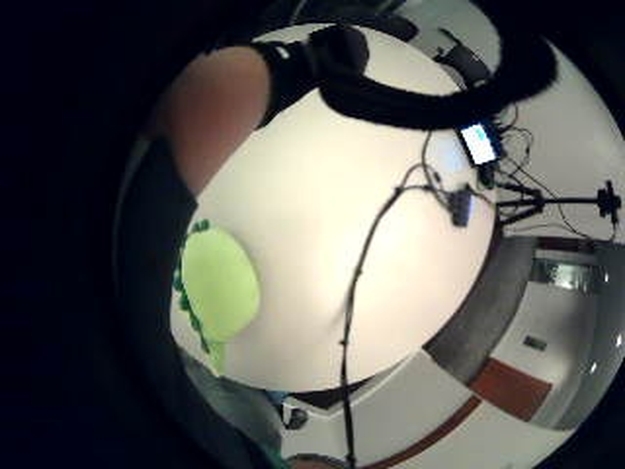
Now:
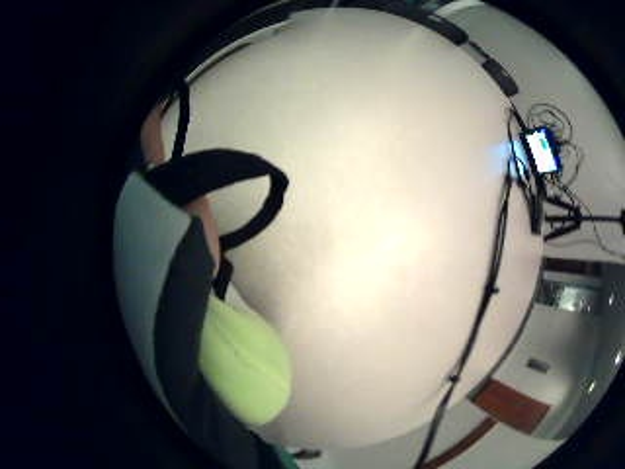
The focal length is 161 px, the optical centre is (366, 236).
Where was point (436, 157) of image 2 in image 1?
[307, 203]
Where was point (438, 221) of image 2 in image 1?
[307, 242]
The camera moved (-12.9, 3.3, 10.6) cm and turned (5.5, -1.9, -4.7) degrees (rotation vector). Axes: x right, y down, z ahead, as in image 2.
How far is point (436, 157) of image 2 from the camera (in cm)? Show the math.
In image 1: (307, 203)
Lens distortion: too large to triangulate
Estimated depth: about 11.2 cm
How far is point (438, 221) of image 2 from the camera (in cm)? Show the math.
In image 1: (307, 242)
Lens distortion: small
With the camera's turn undone = (307, 242) rotated by (-5.5, 1.9, 4.7) degrees = (312, 253)
Shift in x = 312 - 438 = -126 px
Pixels from centre = 312 - 366 = -54 px
Depth = (focal length * move right - pixels from centre * move ahead) / shift = (161 * (-12.9) - (-54) * 10.6) / (-126) = (-2076.9 - (-572.4)) / (-126) = -1504.5 / (-126) = 11.9 cm
